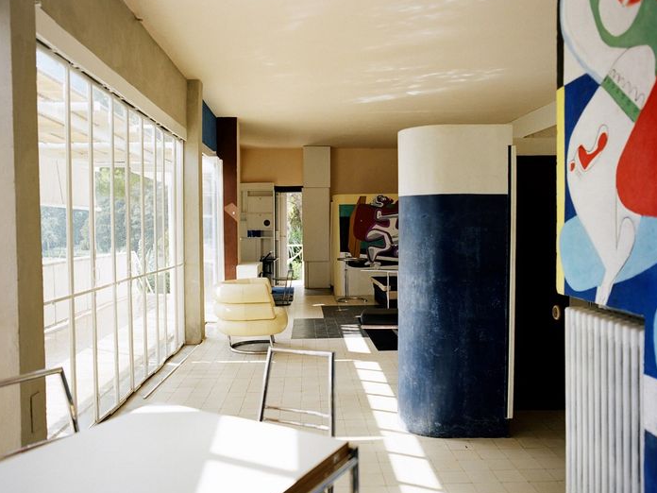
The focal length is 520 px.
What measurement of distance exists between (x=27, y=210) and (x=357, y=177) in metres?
11.5

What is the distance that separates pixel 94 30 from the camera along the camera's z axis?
4059mm

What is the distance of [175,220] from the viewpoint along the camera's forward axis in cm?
720

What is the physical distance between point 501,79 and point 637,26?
5.79m

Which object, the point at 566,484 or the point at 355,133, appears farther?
the point at 355,133

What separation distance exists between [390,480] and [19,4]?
11.9 feet

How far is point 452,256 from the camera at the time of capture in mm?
4058

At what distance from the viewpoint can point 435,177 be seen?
13.3 ft

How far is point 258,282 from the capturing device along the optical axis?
281 inches

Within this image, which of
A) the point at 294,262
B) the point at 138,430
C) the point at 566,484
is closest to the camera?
the point at 138,430

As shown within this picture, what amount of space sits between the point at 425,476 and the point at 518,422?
1.40 metres

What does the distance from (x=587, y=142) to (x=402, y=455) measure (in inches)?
97.9

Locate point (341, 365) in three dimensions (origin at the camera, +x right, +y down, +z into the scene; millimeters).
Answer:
(153, 1442, 6341)

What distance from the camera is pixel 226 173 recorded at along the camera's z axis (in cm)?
1009

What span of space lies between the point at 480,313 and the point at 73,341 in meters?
3.09

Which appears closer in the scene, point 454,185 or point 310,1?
point 454,185

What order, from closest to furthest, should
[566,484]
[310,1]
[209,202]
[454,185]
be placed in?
[566,484] < [454,185] < [310,1] < [209,202]

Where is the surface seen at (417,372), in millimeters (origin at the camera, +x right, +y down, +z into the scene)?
(713, 1008, 4205)

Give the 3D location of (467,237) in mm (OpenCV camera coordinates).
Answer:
(1069, -69, 4039)

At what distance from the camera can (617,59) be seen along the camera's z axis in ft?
7.95

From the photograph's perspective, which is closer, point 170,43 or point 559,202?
point 559,202

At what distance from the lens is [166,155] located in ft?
22.2

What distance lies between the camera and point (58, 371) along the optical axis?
2371 mm
